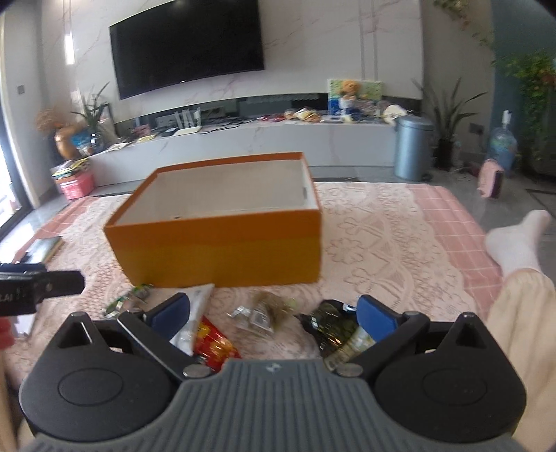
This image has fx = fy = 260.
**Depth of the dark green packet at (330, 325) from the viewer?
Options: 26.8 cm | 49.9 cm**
26.8 cm

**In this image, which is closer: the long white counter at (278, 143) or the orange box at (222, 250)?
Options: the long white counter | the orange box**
the orange box

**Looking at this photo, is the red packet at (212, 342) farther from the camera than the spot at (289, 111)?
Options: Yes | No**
No

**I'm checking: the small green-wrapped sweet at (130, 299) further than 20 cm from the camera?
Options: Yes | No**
Yes

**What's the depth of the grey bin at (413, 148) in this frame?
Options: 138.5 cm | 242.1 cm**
138.5 cm

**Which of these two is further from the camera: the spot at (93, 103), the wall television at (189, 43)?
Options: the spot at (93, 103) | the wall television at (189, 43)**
the spot at (93, 103)

